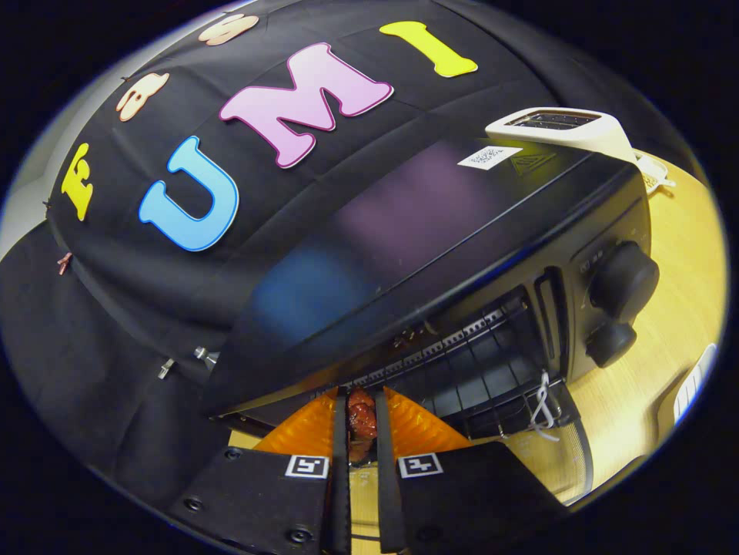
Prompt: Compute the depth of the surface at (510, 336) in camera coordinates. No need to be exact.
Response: The depth is 9 in.

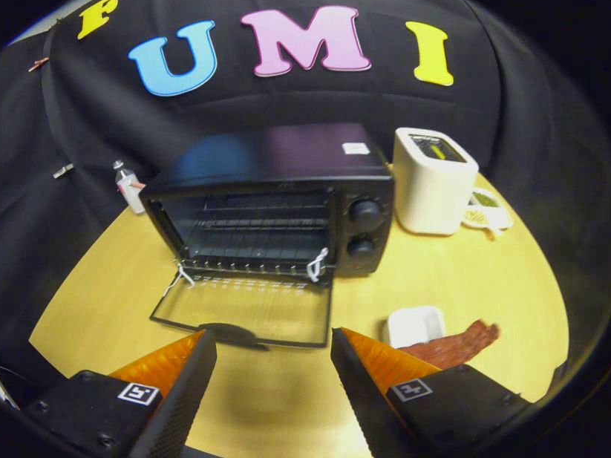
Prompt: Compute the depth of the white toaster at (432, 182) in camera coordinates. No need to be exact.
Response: The depth is 14 in.

